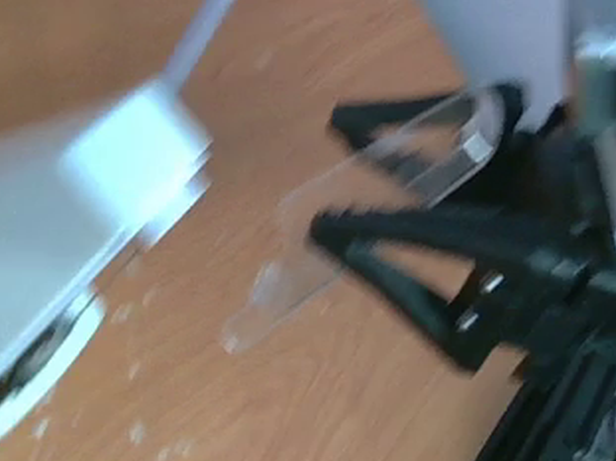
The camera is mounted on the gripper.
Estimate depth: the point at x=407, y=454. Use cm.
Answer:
51.3 centimeters
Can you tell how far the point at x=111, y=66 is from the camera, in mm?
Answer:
453 millimeters
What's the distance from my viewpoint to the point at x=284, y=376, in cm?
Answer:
46.4 centimeters
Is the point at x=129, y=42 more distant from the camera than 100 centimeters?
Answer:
no
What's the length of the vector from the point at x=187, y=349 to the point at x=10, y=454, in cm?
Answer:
10.6 centimeters
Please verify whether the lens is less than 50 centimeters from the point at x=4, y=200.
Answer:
yes
